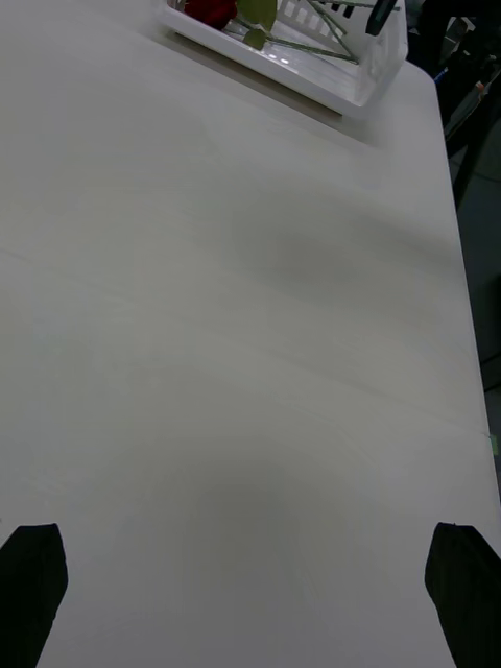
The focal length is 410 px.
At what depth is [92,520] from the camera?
26.4 centimetres

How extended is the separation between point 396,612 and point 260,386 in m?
0.197

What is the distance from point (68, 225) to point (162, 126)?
0.204 metres

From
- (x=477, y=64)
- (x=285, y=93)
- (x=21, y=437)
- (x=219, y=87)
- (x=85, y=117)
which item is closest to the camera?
(x=21, y=437)

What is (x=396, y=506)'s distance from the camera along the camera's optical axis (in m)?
0.342

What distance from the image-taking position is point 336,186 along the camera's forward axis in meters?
0.557

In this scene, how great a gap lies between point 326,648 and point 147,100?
1.934ft

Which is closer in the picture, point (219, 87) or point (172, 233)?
point (172, 233)

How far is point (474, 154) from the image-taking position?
3.716ft

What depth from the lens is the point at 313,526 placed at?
311mm

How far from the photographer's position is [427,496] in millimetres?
358

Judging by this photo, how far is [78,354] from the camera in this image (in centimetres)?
31.7

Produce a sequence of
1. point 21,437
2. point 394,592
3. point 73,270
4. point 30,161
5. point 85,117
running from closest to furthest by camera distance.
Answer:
1. point 21,437
2. point 394,592
3. point 73,270
4. point 30,161
5. point 85,117

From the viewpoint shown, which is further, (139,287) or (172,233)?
(172,233)

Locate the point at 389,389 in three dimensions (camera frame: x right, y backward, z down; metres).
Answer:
(0.140, -0.405, 0.055)

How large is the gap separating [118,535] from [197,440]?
8.4cm

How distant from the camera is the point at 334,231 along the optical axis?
0.504 metres

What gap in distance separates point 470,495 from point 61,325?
389mm

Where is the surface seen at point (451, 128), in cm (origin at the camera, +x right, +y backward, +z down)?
(55.5, -110.7, -56.2)

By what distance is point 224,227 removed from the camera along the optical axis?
0.443 meters

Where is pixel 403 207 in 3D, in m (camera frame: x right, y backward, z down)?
(0.223, -0.587, -0.183)

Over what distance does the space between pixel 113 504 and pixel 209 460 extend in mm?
73

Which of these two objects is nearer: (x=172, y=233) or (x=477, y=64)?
(x=172, y=233)
